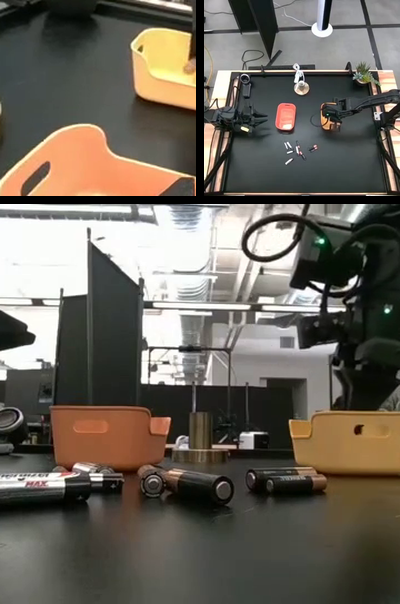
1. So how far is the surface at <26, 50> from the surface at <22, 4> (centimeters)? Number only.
18
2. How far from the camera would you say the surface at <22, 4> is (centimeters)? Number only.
75
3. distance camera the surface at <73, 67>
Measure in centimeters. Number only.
55
